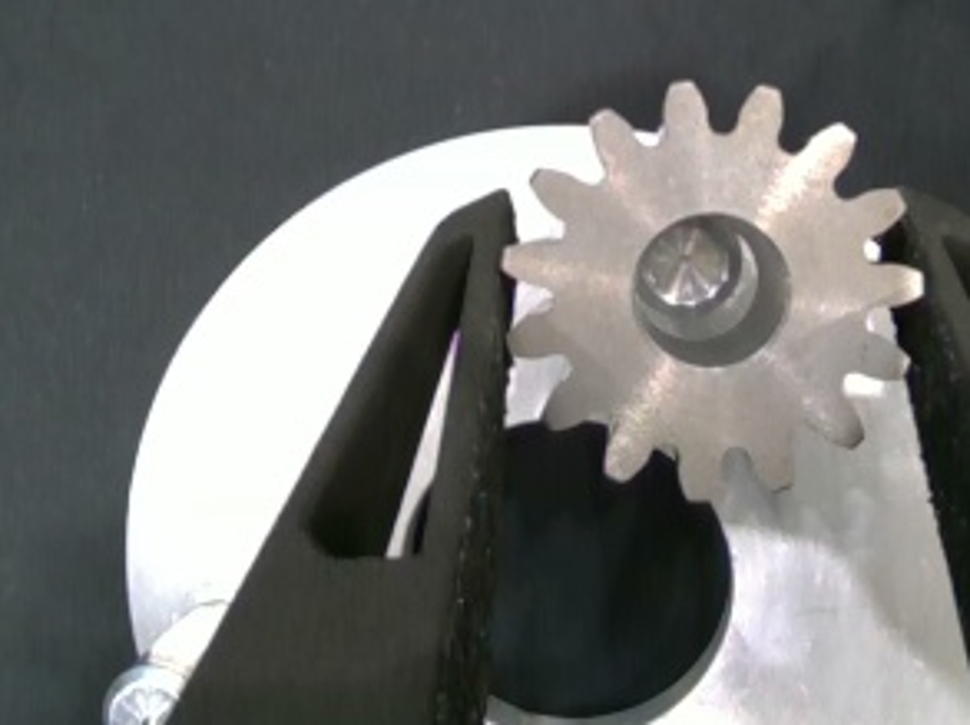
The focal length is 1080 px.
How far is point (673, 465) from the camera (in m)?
0.167
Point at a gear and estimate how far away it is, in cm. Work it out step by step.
Location: (710, 276)
Edge pixels: (683, 83), (736, 457)
Span in pixels = sqrt((736 - 683)^2 + (457 - 83)^2) = 378 px
True span: about 3.7 cm
Distance = focal length * true span / span in pixels = 1080 * 3.7 / 378 = 10.6 cm
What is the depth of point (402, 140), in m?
0.166
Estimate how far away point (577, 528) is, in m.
0.169
